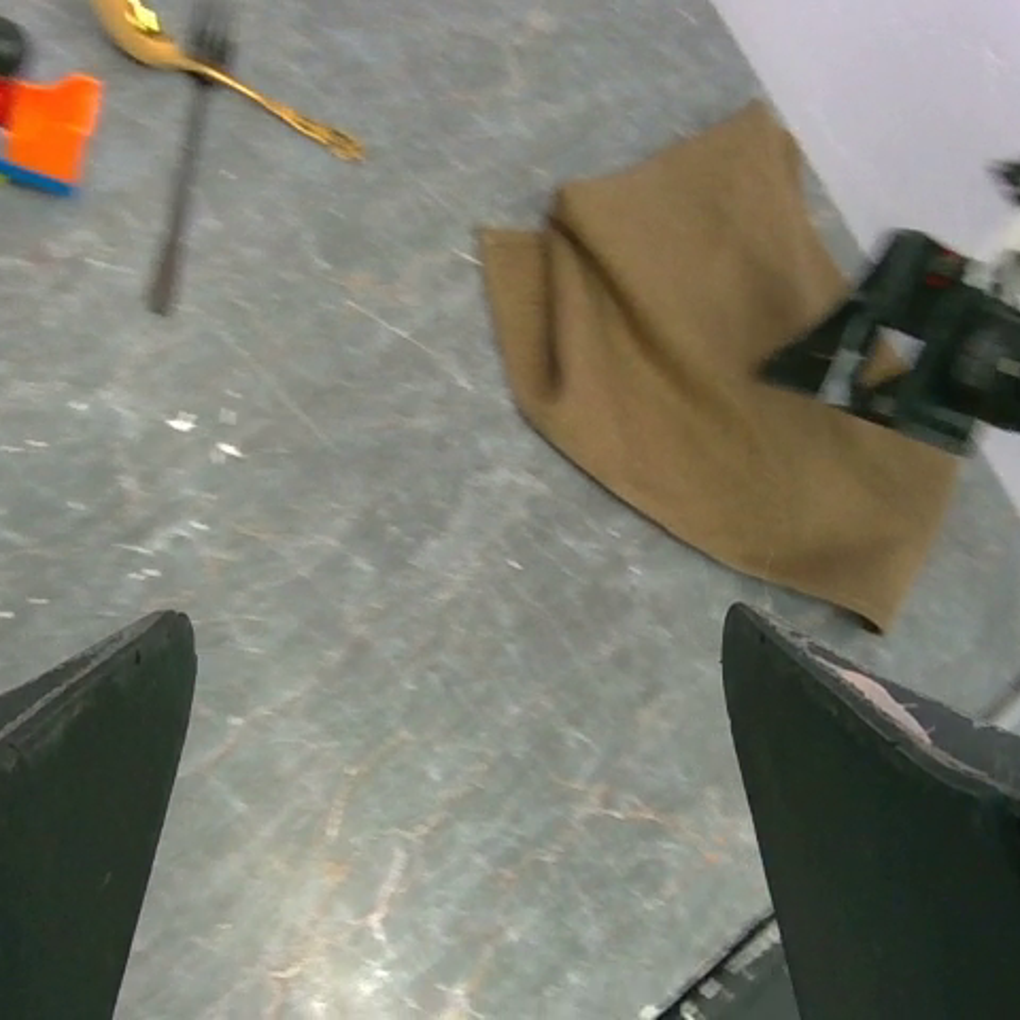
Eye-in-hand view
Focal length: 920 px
The distance from the camera to the fork located at 209,47 comes out to 0.52 m.
Given the cloth located at 672,277 and the orange block located at 54,107, the farther one from the lens is the cloth.
The cloth located at 672,277 and the fork located at 209,47 sit about 0.31 m from each other.
